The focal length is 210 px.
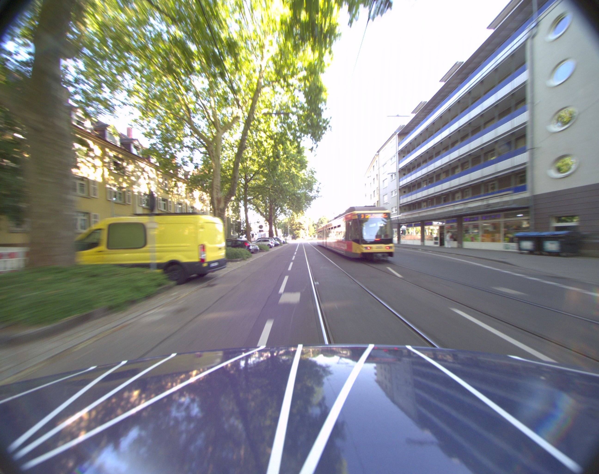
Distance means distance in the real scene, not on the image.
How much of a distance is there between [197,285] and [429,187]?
89.3ft

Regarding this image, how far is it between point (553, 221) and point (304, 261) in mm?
15611

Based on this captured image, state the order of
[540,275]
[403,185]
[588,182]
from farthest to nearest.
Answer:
[403,185] > [588,182] > [540,275]

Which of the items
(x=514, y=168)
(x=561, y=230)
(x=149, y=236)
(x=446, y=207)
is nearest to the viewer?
(x=149, y=236)

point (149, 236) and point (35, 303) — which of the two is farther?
point (149, 236)

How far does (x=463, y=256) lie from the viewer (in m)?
15.0

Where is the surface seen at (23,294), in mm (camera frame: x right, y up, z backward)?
(-5454, -1092, -4137)

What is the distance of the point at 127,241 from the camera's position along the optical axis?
24.3 feet

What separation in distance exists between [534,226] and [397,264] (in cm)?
1064

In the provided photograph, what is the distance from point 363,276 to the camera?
8.41 meters

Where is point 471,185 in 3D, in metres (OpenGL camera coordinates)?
(15.44, 4.90, -19.03)

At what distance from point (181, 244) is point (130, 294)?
2278mm

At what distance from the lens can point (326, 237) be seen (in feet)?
78.9

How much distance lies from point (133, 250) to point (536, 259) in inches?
756

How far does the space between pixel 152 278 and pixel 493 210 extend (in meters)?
20.9

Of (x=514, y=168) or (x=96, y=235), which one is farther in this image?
(x=514, y=168)

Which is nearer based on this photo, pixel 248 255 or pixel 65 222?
pixel 65 222

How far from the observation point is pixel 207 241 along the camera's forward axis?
24.9ft

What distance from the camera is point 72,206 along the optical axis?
527 centimetres

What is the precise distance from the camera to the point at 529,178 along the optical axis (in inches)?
556

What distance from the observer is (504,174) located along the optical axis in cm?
1720

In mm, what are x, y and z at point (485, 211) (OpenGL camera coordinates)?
(14546, 2167, -16535)

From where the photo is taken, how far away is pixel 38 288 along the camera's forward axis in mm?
4387
